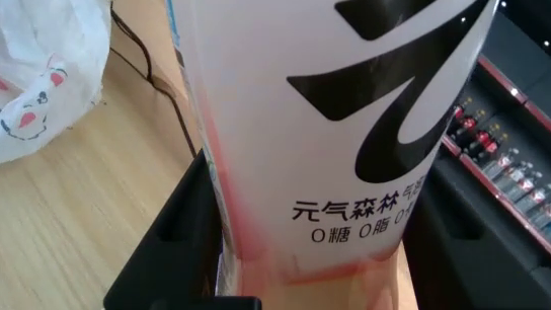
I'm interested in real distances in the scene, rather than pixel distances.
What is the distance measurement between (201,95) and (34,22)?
1.077 ft

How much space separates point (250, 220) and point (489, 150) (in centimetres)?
245.5

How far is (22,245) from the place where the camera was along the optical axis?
20.0 cm

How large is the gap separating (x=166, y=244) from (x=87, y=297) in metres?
0.17

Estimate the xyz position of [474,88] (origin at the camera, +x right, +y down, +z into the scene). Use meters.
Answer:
(1.349, -0.449, 2.194)

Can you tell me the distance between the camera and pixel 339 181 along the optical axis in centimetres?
6.6

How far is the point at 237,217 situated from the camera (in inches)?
3.06

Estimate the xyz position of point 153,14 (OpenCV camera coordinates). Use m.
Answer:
(-0.198, -0.229, 0.542)

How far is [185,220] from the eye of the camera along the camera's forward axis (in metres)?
0.09

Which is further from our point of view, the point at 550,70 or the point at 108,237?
the point at 550,70

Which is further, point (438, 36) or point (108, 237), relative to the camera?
point (108, 237)

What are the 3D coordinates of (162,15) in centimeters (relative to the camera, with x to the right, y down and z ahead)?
(-18.2, -22.5, 53.8)

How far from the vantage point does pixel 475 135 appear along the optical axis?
2.15 m

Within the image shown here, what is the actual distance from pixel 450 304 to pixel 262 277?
0.04 meters

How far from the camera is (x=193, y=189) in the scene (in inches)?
3.77

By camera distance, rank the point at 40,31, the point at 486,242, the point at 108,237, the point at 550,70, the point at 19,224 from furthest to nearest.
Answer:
1. the point at 550,70
2. the point at 40,31
3. the point at 108,237
4. the point at 19,224
5. the point at 486,242

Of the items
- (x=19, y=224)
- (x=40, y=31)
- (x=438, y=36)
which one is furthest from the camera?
(x=40, y=31)

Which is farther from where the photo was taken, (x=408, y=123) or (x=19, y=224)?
(x=19, y=224)

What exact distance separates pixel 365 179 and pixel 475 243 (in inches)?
1.34

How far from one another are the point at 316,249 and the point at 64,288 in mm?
192

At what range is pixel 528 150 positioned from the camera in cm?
212.9

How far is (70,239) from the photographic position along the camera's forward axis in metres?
0.23

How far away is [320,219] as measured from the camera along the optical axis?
72mm
